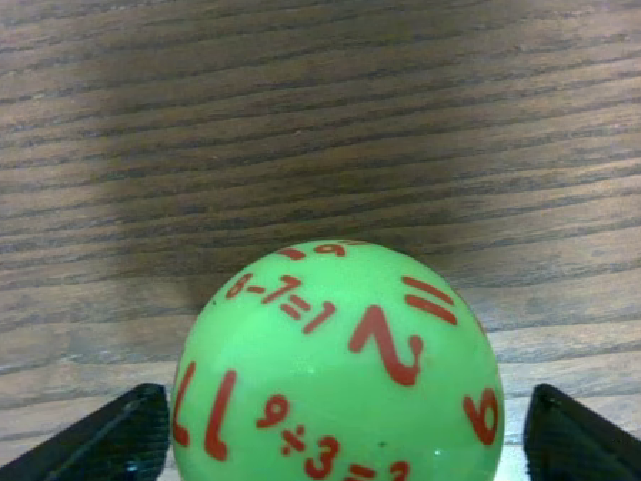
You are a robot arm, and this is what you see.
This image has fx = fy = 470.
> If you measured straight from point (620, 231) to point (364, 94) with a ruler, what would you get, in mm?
81
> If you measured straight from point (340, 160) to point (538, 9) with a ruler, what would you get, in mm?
65
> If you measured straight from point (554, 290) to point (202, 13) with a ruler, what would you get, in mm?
120
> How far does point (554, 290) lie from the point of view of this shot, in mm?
127
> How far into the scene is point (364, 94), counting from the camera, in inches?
4.8
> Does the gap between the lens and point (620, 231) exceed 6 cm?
Yes.
